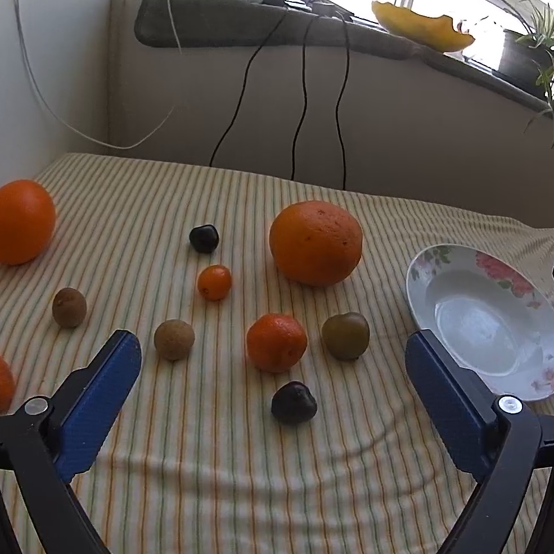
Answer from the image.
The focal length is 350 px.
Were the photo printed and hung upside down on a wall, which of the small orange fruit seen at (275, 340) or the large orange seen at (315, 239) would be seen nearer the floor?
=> The large orange
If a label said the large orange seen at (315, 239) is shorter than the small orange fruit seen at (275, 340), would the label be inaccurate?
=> Yes
